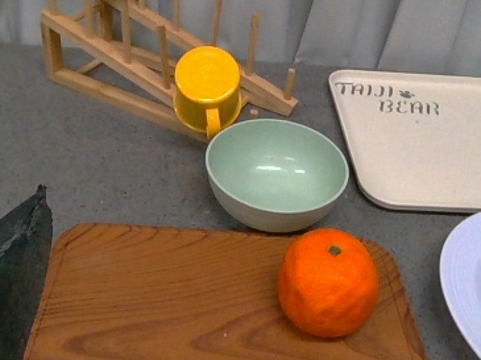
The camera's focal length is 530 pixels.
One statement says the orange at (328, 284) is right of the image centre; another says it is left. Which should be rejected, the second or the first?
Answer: the second
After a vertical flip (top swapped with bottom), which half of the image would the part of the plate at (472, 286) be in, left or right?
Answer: right
